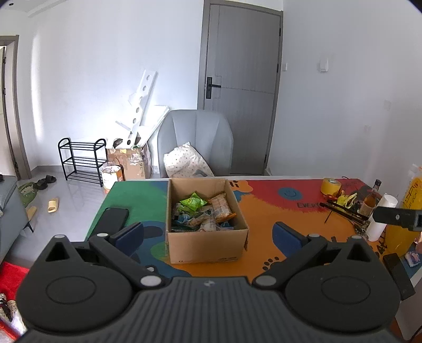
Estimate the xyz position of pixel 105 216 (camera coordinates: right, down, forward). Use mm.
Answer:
(-287, 108, 482)

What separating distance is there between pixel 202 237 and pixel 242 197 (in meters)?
0.312

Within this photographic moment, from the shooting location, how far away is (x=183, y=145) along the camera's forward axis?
1171mm

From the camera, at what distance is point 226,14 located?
4.973ft

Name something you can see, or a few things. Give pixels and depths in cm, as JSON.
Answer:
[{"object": "orange-brown packet", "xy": [222, 208], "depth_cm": 44.7}, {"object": "table", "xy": [259, 233], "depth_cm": 48.7}, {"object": "green bag", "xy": [192, 202], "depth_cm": 47.1}, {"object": "spotted cushion", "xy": [185, 163], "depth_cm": 114.6}, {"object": "yellow roll", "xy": [331, 186], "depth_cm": 64.3}, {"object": "grey armchair", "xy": [195, 139], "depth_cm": 124.7}]

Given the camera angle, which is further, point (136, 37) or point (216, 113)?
point (136, 37)

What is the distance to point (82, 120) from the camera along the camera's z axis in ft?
6.148

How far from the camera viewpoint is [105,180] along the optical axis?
1.751 metres

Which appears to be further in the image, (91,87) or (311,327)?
(91,87)

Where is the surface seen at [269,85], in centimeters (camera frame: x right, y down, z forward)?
(66.4, -100.7, 191.3)

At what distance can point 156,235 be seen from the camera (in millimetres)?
458

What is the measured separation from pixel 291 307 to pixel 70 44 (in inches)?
103.76

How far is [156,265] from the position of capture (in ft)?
1.239

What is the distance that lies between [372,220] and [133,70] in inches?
86.50

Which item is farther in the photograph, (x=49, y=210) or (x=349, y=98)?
(x=49, y=210)

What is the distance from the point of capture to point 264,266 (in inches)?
15.33

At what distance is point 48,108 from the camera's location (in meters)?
1.729

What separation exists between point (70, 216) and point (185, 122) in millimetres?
1349
